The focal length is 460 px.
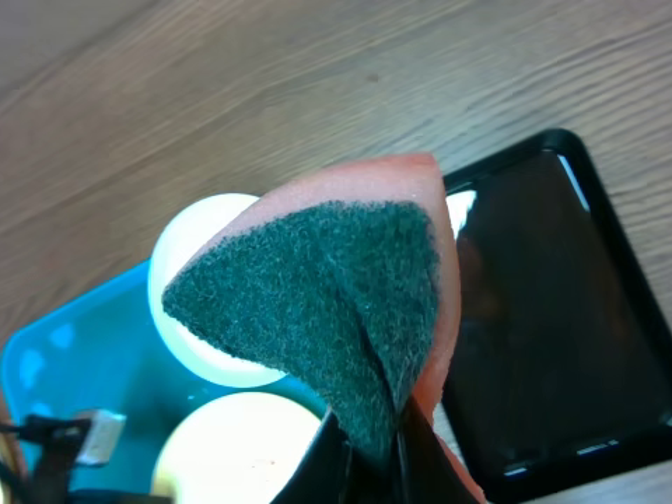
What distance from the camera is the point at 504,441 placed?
1.277 feet

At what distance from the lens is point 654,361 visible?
1.157 feet

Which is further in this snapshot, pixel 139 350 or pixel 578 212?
pixel 139 350

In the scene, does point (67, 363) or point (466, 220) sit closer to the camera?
point (466, 220)

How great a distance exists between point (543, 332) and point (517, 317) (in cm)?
2.6

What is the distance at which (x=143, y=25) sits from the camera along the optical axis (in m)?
0.525

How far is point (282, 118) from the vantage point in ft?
1.536

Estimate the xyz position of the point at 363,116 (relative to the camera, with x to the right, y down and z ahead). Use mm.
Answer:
(27, -132, 441)

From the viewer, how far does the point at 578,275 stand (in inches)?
14.71

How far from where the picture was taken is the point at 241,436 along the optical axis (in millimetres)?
444

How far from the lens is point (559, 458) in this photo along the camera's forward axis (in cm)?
37.4

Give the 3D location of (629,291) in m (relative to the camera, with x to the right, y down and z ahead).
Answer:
(0.245, 0.033, 0.359)

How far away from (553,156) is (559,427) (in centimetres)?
23.6

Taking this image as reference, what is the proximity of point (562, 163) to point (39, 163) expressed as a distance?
577 mm

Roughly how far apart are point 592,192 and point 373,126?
20.7 cm

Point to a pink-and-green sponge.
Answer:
(324, 296)

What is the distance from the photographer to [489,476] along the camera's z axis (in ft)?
1.286

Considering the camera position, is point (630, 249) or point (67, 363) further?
point (67, 363)
